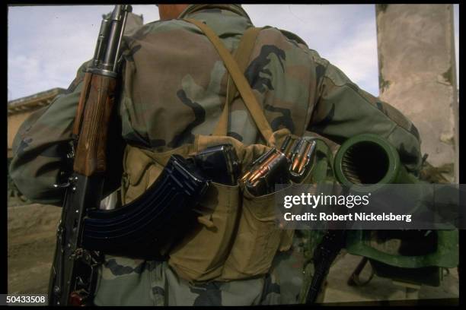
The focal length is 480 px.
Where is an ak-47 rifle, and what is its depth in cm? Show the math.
Position in the image: (87, 169)
Edges: (65, 303), (115, 7)
Apparent size = sqrt((115 - 65)^2 + (303 - 7)^2) = 300 px
Real size ≈ 55.7 cm
Depth = focal length * real size / apparent size = 480 * 55.7 / 300 = 89.1 cm
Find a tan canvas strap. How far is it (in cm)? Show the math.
Position in the image: (237, 80)
Edges: (189, 18), (270, 137)
Apparent size = sqrt((270 - 189)^2 + (137 - 18)^2) = 144 px
Real size ≈ 25.2 cm
Depth = focal length * real size / apparent size = 480 * 25.2 / 144 = 84.0 cm
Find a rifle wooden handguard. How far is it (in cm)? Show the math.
Position in the image: (94, 123)
Edges: (87, 175), (100, 74)
Apparent size = sqrt((100 - 87)^2 + (175 - 74)^2) = 102 px
Real size ≈ 18.4 cm
Depth = focal length * real size / apparent size = 480 * 18.4 / 102 = 86.6 cm
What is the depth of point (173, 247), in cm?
86.4
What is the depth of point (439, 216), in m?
1.000
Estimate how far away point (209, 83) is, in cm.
84.5
